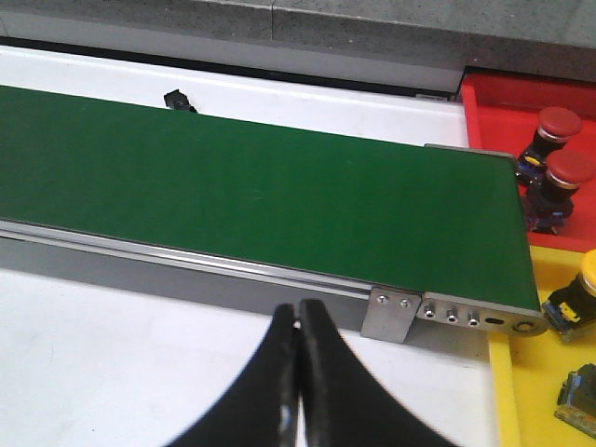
| distance camera to the yellow tray at [540, 372] | 33.6 centimeters. |
| farther object (the red tray at [494, 101] | the yellow button at [579, 294]) | The red tray. |
| pixel [98, 182] distance to camera | 35.7 centimeters. |
| pixel [146, 226] depth estimate | 32.9 centimeters. |
| straight-line distance the yellow tray at [540, 372] to the red tray at [494, 101] | 32.4 centimeters. |
| pixel [237, 215] distance from lens | 34.0 centimeters. |
